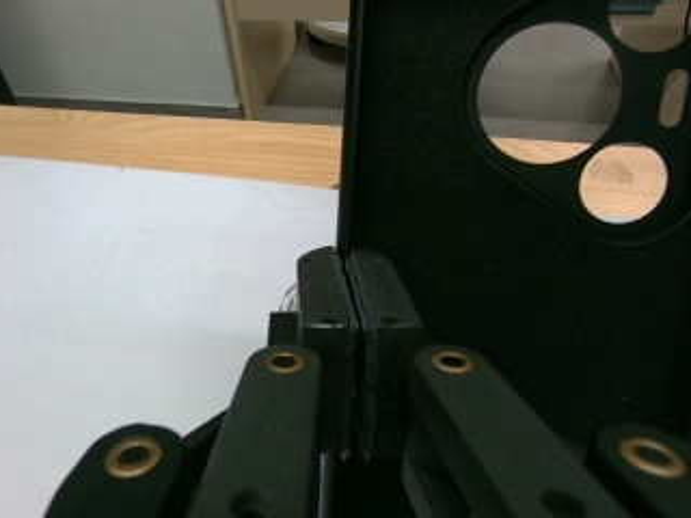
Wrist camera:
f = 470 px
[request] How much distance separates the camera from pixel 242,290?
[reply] ~21 cm.
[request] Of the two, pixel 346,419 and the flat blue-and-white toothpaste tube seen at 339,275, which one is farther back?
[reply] Not found.
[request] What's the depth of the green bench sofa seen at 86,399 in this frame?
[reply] No green bench sofa visible.
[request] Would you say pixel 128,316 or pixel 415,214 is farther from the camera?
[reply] Pixel 128,316.
